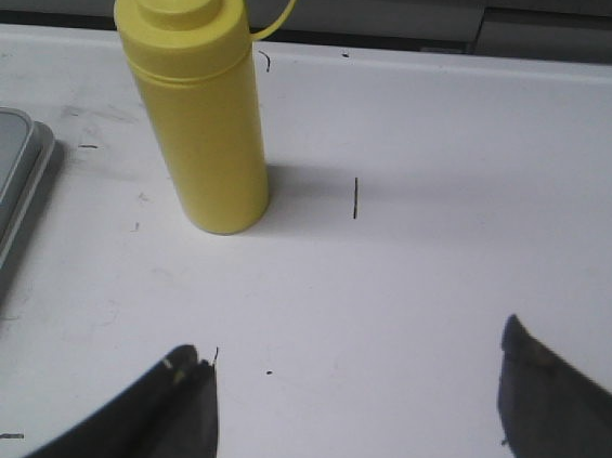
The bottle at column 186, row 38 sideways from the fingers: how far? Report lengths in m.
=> My estimate is 0.075 meters to the left.
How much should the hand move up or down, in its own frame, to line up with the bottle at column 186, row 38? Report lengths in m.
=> It's 0.069 meters up.
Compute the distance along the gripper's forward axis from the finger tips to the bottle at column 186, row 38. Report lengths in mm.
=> 158 millimeters ahead.
